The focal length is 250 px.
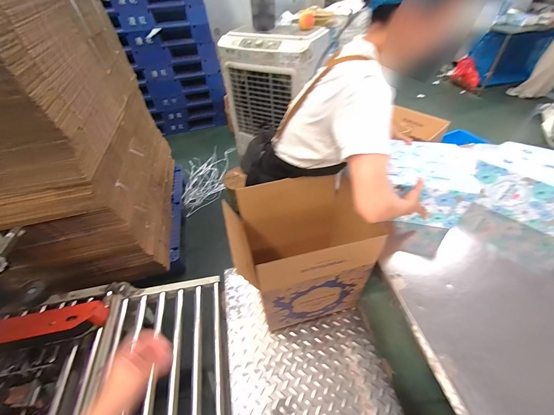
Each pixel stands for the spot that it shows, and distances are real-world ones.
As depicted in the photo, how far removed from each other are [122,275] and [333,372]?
1.203m

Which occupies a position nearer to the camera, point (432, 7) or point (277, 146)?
point (432, 7)

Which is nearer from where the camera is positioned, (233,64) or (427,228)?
(427,228)

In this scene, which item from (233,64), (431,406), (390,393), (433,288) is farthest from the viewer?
(233,64)

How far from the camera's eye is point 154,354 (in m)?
0.409

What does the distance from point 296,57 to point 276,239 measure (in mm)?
1060

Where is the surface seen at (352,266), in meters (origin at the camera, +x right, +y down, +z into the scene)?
(0.212, 0.168, 0.696)

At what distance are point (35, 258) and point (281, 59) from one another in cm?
163.2

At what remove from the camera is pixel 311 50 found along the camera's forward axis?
4.443 feet

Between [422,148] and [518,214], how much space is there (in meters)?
0.367

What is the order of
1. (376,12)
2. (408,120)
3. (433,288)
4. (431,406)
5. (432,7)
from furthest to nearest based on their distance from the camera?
(408,120) > (431,406) > (433,288) > (376,12) > (432,7)

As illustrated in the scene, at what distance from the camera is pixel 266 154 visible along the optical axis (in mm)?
835

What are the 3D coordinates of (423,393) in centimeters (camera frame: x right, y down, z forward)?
(68.4, 86.8, 114.8)

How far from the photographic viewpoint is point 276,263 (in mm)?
598

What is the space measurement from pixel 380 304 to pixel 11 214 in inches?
70.70

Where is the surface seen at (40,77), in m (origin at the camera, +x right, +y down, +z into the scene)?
(-0.761, -0.417, 0.791)

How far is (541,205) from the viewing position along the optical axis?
75.6 centimetres

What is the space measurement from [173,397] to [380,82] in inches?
42.26

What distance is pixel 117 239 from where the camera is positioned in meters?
1.202

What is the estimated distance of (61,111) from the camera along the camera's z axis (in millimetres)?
858

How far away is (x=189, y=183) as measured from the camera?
2.413m

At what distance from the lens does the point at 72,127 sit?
2.973 feet

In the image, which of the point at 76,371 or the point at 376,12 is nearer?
the point at 376,12
